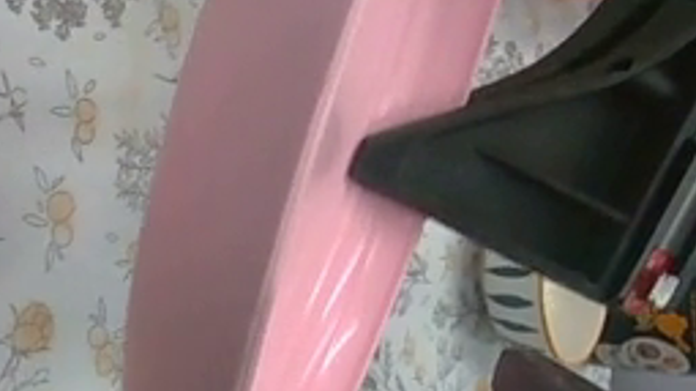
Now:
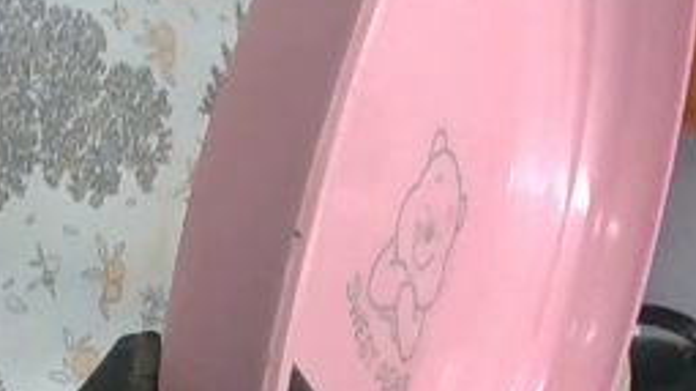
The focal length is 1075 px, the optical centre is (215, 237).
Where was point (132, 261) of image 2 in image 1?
[104, 101]
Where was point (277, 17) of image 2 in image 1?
moved
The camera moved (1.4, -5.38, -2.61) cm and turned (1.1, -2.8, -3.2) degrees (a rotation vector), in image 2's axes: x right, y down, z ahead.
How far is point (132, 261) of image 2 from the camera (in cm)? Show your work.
In image 1: (104, 101)
Lens distortion: small
Without the rotation = (104, 101) rotated by (-1.1, 2.8, 3.2) degrees = (164, 118)
Parallax in y = 118 - 261 = -143 px
Pixels from centre = 118 - 237 = -119 px
Depth = (focal length * move down - pixels from centre * move ahead) / parallax = (1075 * (-5.38) - (-119) * (-2.61)) / (-143) = (-5783.5 - 310.59) / (-143) = -6094.09 / (-143) = 42.6 cm
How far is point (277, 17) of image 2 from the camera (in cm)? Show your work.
In image 1: it moved, so can't triangulate
Depth ~ 11.0 cm
